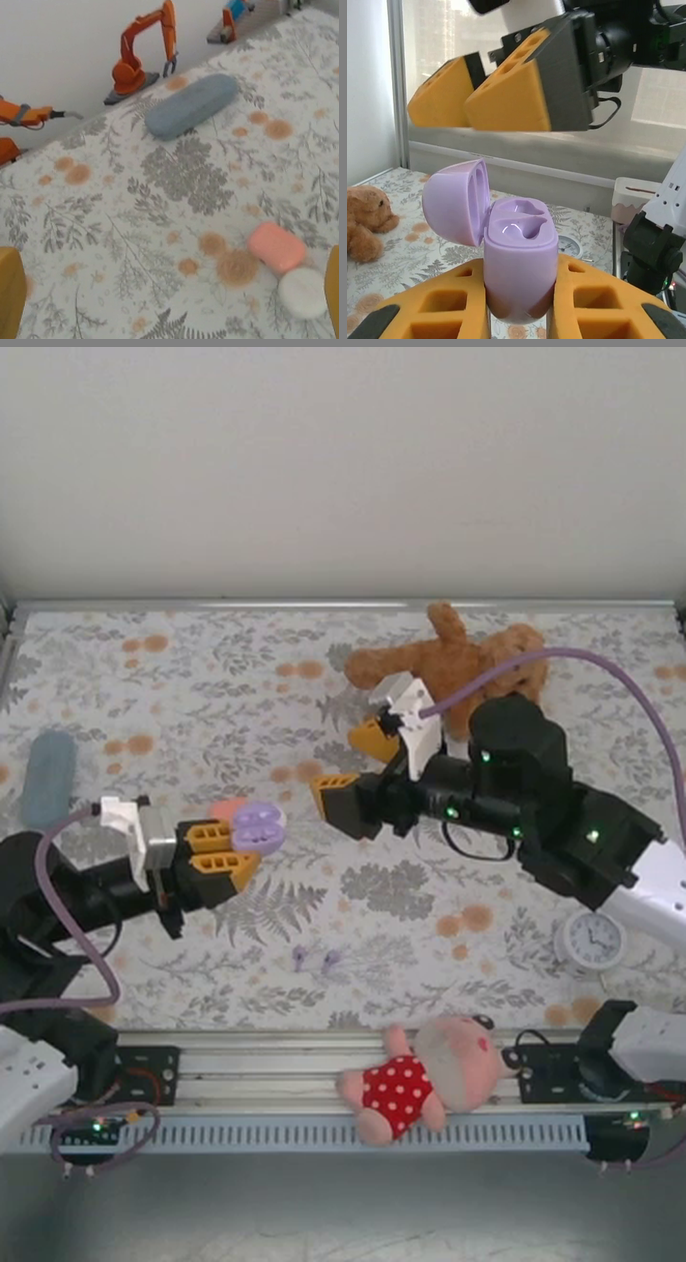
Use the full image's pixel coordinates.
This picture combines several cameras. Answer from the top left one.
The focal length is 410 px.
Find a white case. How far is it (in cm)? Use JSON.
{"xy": [301, 291], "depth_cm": 40.2}
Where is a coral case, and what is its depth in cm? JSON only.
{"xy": [276, 246], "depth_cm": 44.2}
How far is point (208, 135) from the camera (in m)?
0.621
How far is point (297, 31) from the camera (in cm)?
77.2
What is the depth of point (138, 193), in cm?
56.8
